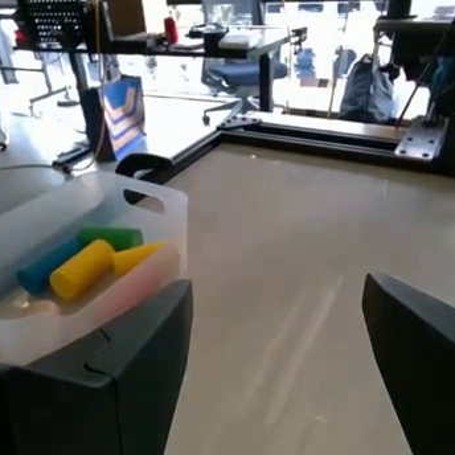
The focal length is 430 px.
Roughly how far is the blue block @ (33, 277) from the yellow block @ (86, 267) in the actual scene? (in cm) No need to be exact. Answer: 5 cm
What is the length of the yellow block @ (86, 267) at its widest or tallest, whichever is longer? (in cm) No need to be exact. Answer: 6 cm
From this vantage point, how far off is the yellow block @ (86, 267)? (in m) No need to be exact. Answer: 0.38 m
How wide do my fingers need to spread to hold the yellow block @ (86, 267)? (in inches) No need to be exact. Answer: 1 in
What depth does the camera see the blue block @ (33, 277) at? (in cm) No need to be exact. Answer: 39 cm
